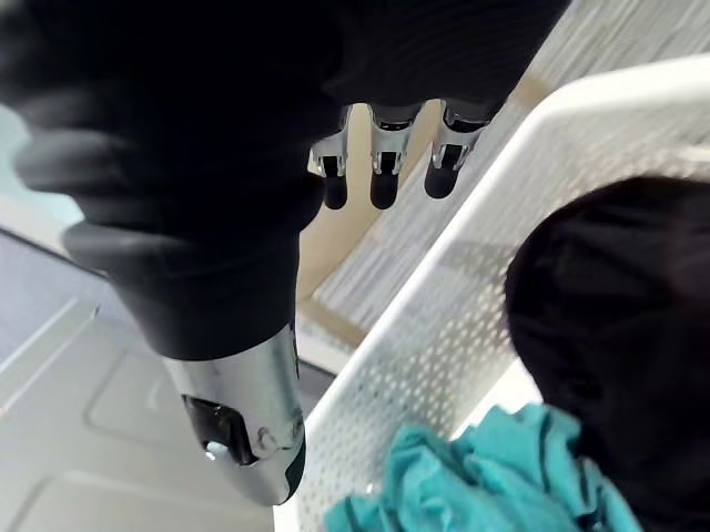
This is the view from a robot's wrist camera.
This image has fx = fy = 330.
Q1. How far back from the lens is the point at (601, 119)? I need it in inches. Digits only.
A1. 7.3

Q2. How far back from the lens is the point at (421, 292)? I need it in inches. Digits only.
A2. 8.6

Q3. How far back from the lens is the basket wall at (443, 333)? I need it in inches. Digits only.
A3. 9.2

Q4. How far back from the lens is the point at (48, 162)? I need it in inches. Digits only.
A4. 1.8

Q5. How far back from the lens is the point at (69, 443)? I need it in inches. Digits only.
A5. 10.2

